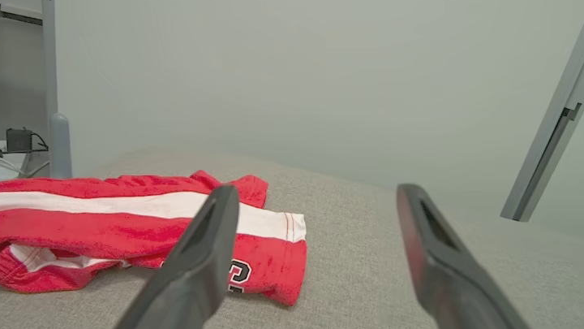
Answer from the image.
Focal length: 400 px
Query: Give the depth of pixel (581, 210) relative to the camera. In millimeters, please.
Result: I'd estimate 760 mm.
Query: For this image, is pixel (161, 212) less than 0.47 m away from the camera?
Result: Yes
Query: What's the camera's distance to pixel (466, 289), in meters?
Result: Pixel (466, 289) sits about 0.069 m away.
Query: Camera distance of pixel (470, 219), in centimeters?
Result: Around 46.7 cm.
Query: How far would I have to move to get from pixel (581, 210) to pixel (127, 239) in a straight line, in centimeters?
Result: Around 85.1 cm.
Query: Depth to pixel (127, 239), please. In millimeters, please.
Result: I'd say 295 mm.
